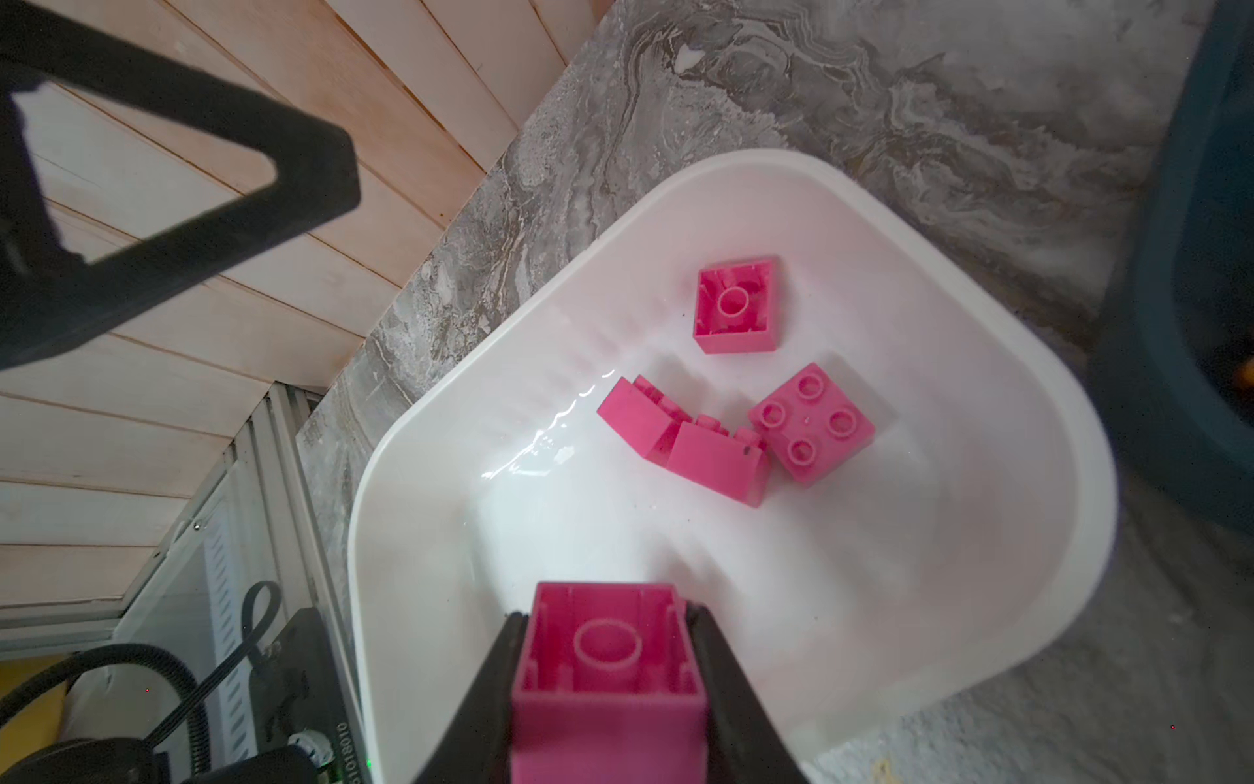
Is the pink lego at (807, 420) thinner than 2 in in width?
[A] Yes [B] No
[A]
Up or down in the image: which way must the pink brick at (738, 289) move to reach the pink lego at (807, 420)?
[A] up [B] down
[B]
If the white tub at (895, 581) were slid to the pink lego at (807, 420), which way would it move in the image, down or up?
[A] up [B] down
[A]
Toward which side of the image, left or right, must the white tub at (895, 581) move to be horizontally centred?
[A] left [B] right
[A]
